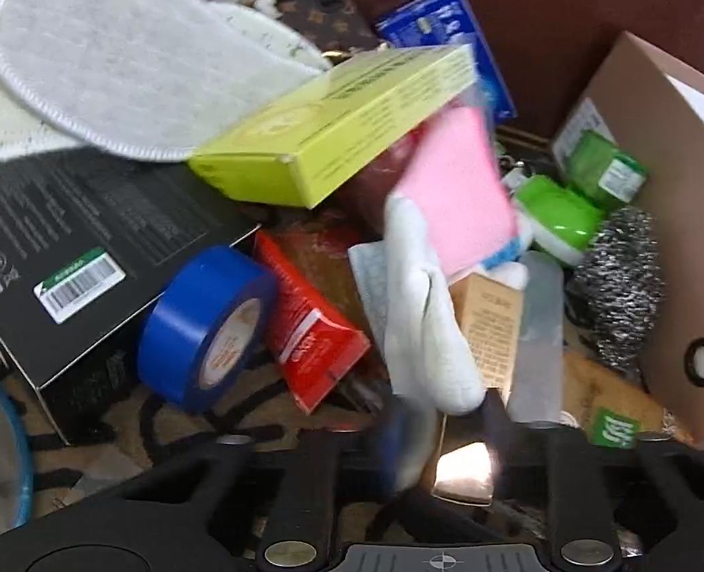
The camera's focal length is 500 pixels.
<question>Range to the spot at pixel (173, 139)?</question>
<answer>191 mm</answer>
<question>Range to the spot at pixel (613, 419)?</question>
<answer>205 mm</answer>
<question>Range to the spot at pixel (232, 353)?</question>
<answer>181 mm</answer>
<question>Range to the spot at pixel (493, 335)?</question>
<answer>158 mm</answer>
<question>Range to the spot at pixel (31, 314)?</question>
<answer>135 mm</answer>
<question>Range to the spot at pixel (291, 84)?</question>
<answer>228 mm</answer>
